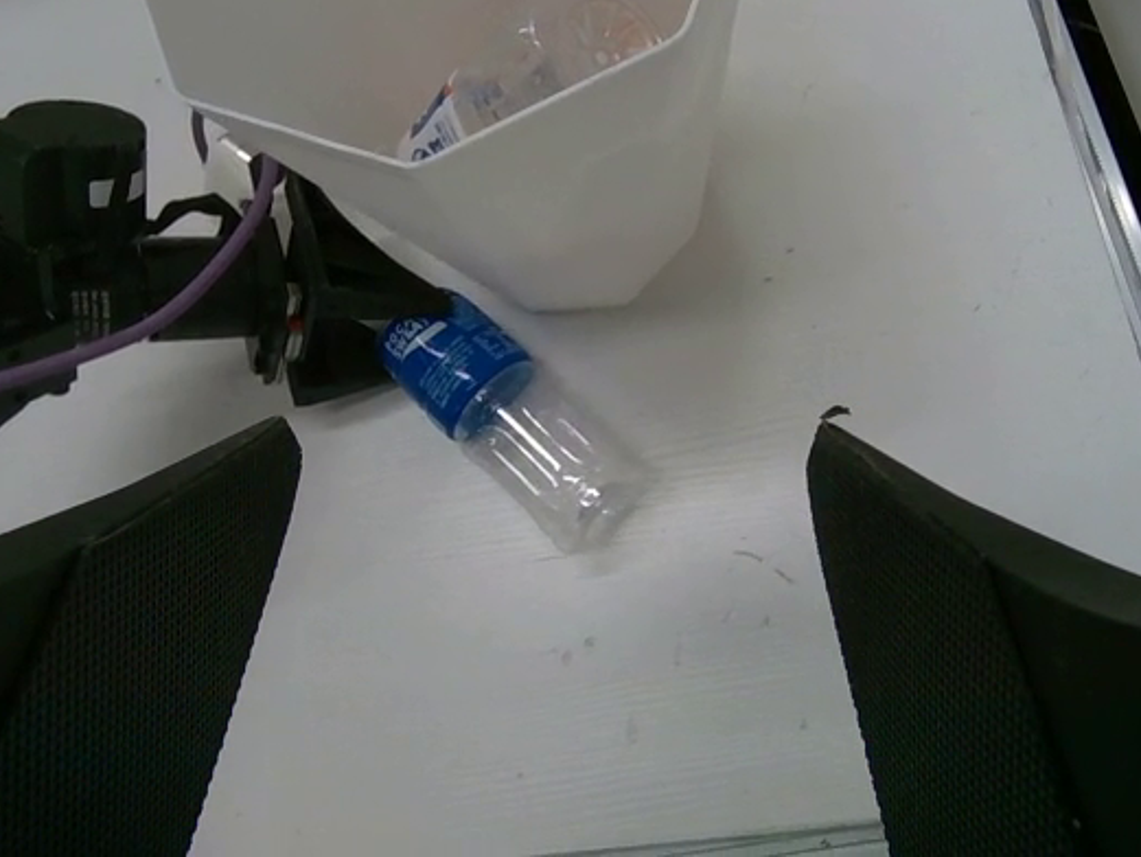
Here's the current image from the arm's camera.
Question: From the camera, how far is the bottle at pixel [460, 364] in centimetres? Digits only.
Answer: 47.6

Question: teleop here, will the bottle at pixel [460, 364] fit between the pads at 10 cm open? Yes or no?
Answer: Yes

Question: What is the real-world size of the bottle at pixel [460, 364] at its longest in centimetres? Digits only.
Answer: 16.8

